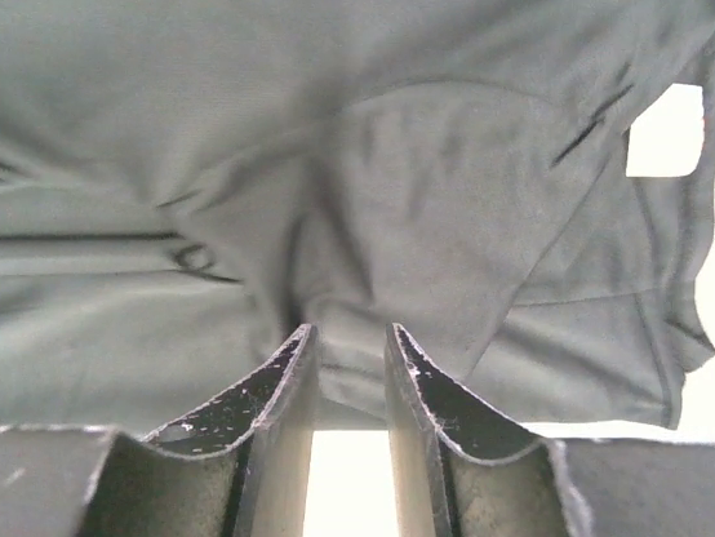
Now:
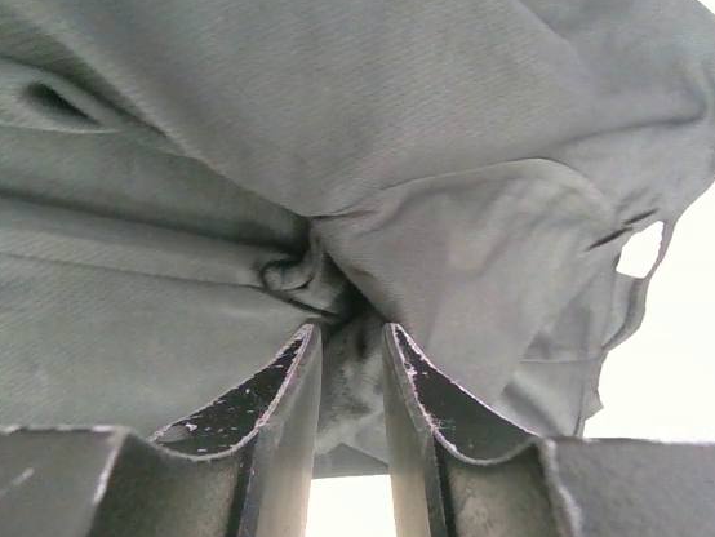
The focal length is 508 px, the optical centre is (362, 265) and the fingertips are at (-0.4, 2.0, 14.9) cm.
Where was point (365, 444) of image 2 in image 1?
[354, 399]
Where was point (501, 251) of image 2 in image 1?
[426, 189]
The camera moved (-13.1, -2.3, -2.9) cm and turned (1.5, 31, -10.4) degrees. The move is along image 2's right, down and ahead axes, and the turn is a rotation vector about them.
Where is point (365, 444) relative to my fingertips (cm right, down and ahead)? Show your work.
Same point in image 1: (354, 399)
Lens distortion: small
Without the rotation = (354, 399) rotated by (-1.5, -31, 10.4) degrees = (12, 408)
Parallax in x = 12 - 365 = -353 px
Pixels from centre = 12 - 362 = -350 px
Depth = (focal length * move right - pixels from centre * move ahead) / parallax = (508 * (-13.1) - (-350) * (-2.9)) / (-353) = (-6654.8 - 1015) / (-353) = -7669.8 / (-353) = 21.7 cm
Right of the camera = (x - centre x) * depth / focal length = (365 - 362) * 21.7 / 508 = 0.1 cm
Down from the camera = (y - centre y) * depth / focal length = (444 - 265) * 21.7 / 508 = 7.6 cm
From the fingertips = (right, down, depth) - fingertips = (0.1, 7.6, 21.7) - (-0.4, 2.0, 14.9) = (0.5, 5.6, 6.8) cm
Would closing now pinch that exact spot? no
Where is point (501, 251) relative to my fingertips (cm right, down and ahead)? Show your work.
Same point in image 1: (426, 189)
Lens distortion: small
Without the rotation = (426, 189) rotated by (-1.5, -31, 10.4) degrees = (153, 185)
Parallax in x = 153 - 501 = -348 px
Pixels from centre = 153 - 362 = -209 px
Depth = (focal length * move right - pixels from centre * move ahead) / parallax = (508 * (-13.1) - (-209) * (-2.9)) / (-348) = (-6654.8 - 606.1) / (-348) = -7260.9 / (-348) = 20.9 cm
Right of the camera = (x - centre x) * depth / focal length = (501 - 362) * 20.9 / 508 = 5.7 cm
Down from the camera = (y - centre y) * depth / focal length = (251 - 265) * 20.9 / 508 = -0.6 cm
From the fingertips = (right, down, depth) - fingertips = (5.7, -0.6, 20.9) - (-0.4, 2.0, 14.9) = (6.1, -2.6, 6.0) cm
Would closing now pinch that exact spot? no
